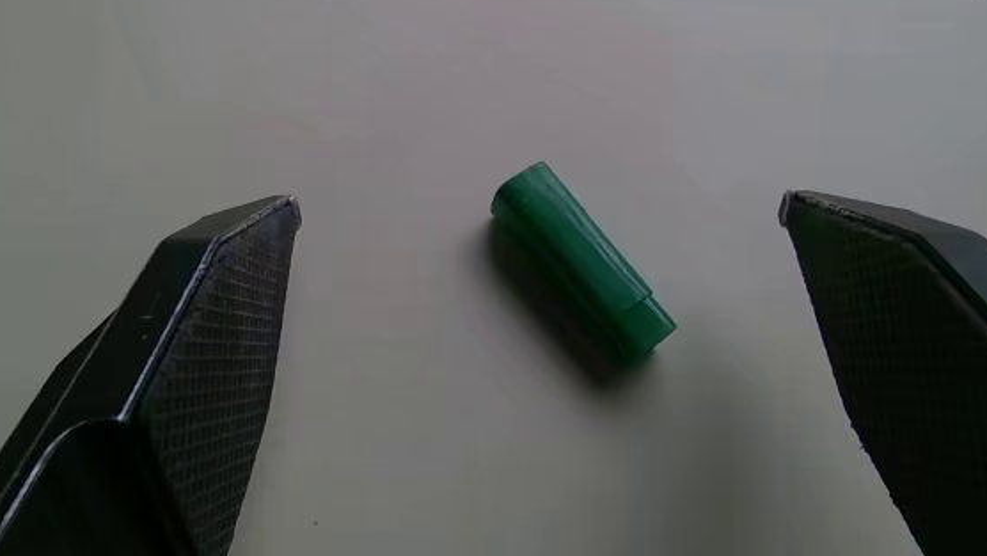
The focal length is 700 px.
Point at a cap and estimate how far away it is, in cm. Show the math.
Location: (581, 262)
Opposite edges: (506, 181), (646, 351)
Size in pixels = sqrt((646 - 506)**2 + (351 - 181)**2) = 220 px
Physical size ~ 3.2 cm
Distance = focal length * physical size / size in pixels = 700 * 3.2 / 220 = 10.2 cm
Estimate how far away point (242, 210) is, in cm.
9.3
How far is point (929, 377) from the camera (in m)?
0.068
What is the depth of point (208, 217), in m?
0.090
